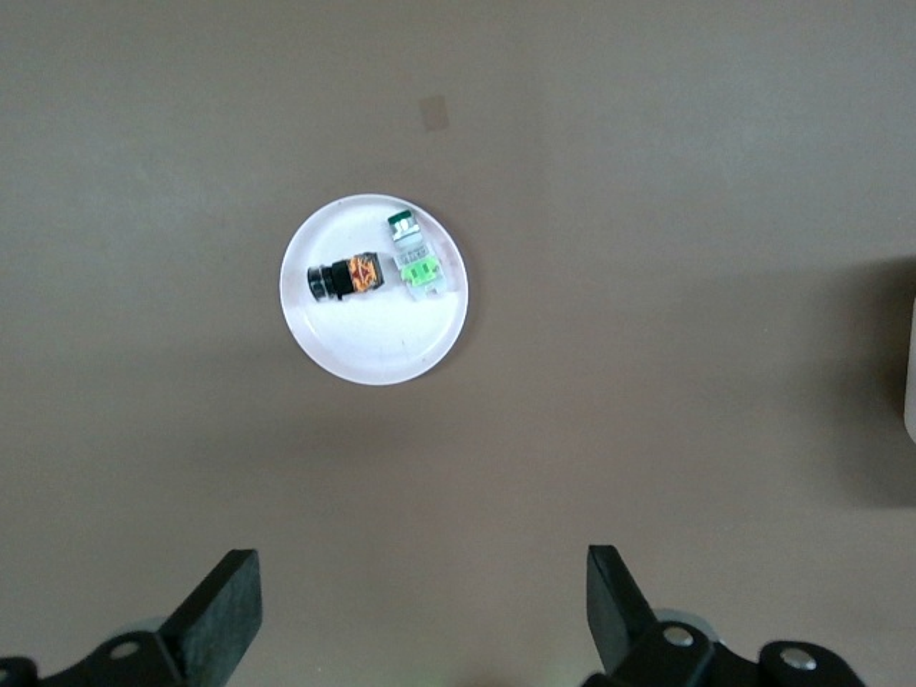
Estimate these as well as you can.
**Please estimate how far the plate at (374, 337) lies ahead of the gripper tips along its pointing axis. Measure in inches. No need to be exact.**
Close to 16 inches.

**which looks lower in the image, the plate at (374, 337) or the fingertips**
The fingertips are lower in the image.

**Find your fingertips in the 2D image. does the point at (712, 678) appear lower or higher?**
The point at (712, 678) is lower in the 2D image.

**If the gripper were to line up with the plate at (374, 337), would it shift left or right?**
For the plate at (374, 337), it's left.

